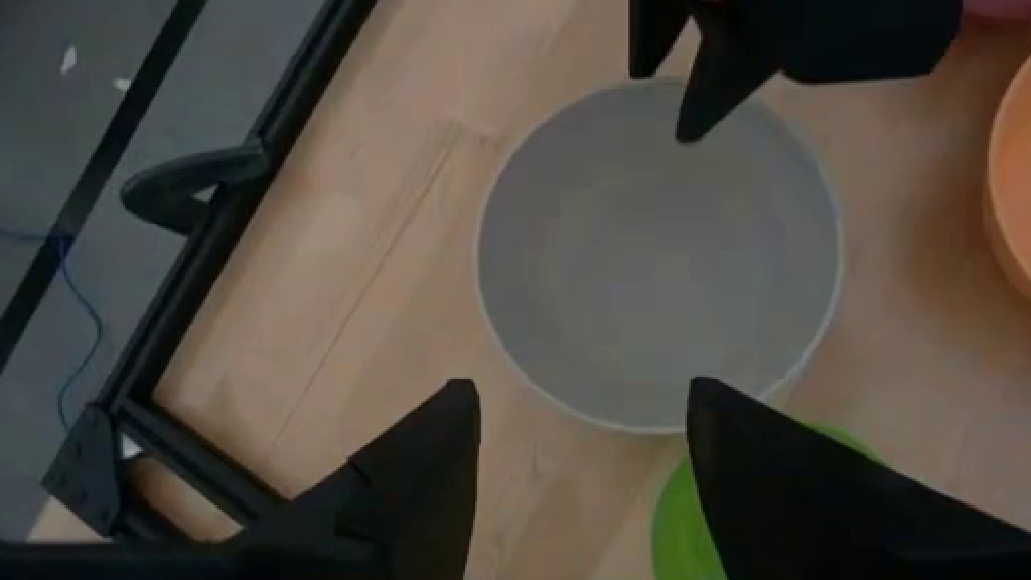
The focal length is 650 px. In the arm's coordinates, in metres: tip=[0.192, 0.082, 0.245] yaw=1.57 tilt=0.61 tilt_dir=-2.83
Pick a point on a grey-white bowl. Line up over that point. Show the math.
Grey-white bowl: pixel (659, 242)
Where the gripper would land: (648, 433)
Offset right in the picture ≈ 0.010 m
Offset up in the picture ≈ 0.108 m
Picture right, in the arm's axes = (cos(yaw), sin(yaw)) = (cos(1.57), sin(1.57)) = (0.001, 1.000)
Picture up, in the arm's axes = (-sin(yaw), cos(yaw)) = (-1.000, 0.001)
Move = offset right × picture right + offset up × picture up = 0.010 × (0.001, 1.000) + 0.108 × (-1.000, 0.001) = (-0.108, 0.010) m
New position = tip + move = (0.192, 0.082) + (-0.108, 0.010) = (0.084, 0.092) m
Length of the move = √((-0.108)² + 0.010²) = 0.108 m
Lined up to begin with (within 0.02 m)? 0.108 ≥ 0.02, so no
